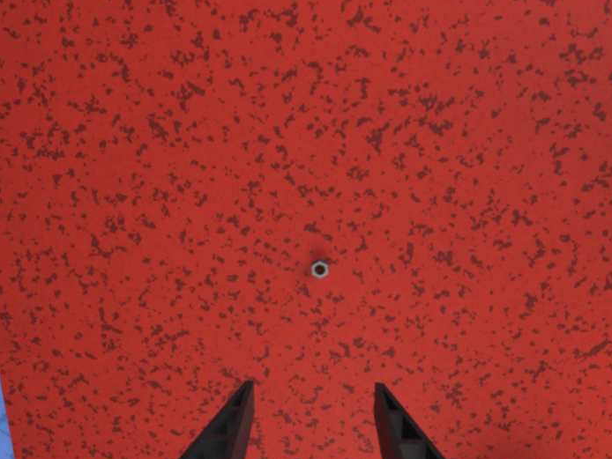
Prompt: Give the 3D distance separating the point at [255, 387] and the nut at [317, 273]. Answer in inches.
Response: 3.7 in

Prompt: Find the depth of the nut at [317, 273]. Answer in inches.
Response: 9.7 in

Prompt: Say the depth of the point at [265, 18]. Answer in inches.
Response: 8.5 in

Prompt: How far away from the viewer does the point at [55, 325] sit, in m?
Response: 0.270 m

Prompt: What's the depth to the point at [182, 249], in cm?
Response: 25.1 cm

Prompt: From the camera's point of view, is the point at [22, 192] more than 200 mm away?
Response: Yes

